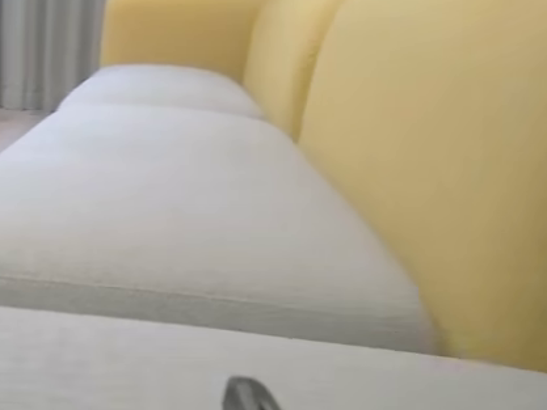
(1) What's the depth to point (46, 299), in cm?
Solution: approx. 55.9 centimeters
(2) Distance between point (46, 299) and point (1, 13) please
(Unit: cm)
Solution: approx. 335.5 centimeters
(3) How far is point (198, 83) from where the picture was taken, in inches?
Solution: approx. 87.6 inches
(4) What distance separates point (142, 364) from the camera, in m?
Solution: approx. 0.356 meters
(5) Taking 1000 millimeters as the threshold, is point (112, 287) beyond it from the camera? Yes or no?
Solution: no
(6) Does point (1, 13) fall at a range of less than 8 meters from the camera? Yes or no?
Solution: yes
